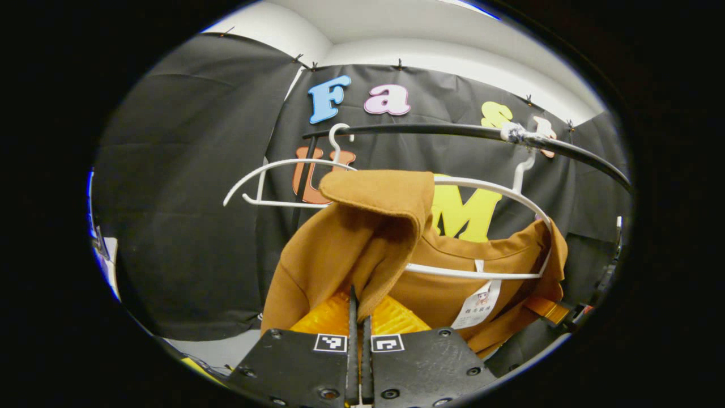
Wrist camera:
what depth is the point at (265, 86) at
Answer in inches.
Maybe 27.1 in.

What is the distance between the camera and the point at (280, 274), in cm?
Roughly 13.8 cm.

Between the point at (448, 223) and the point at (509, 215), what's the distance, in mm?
I'd say 292 mm.

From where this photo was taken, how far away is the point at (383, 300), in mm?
It's roughly 108 mm from the lens.

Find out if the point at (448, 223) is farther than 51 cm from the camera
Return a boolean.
True

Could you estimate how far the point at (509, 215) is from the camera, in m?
Around 0.578 m.

